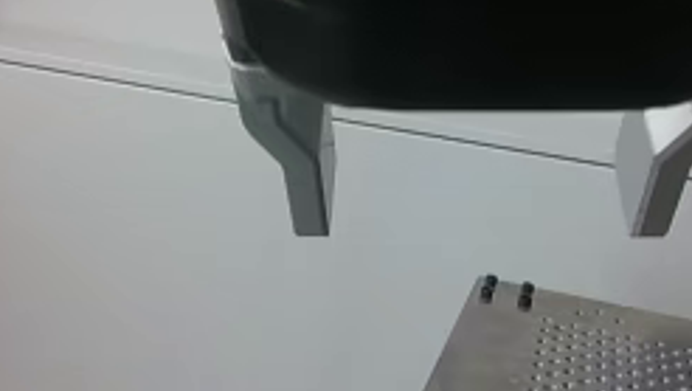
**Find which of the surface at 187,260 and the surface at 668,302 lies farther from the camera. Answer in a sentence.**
In this photo, of the surface at 187,260 and the surface at 668,302, the more distant one is the surface at 187,260.

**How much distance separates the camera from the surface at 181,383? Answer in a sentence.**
The camera sees the surface at 181,383 at a depth of 1.36 m.

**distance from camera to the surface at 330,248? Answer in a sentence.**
The surface at 330,248 has a depth from the camera of 1.22 m.

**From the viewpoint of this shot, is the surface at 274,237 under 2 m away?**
yes

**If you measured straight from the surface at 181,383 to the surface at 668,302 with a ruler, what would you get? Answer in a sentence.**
As the crow flies, the surface at 181,383 to the surface at 668,302 is 0.74 m.

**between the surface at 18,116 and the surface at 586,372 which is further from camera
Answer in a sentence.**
Seen from the camera, of the surface at 18,116 and the surface at 586,372 the further one is the surface at 18,116.

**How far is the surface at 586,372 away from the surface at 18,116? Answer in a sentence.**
The Euclidean distance from the surface at 586,372 to the surface at 18,116 measures 1.04 m.

